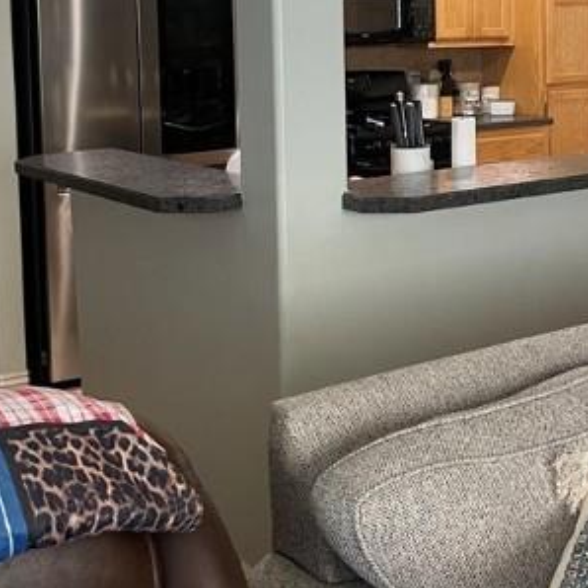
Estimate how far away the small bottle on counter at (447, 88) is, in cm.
637.1
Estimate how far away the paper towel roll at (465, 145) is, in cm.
314.6
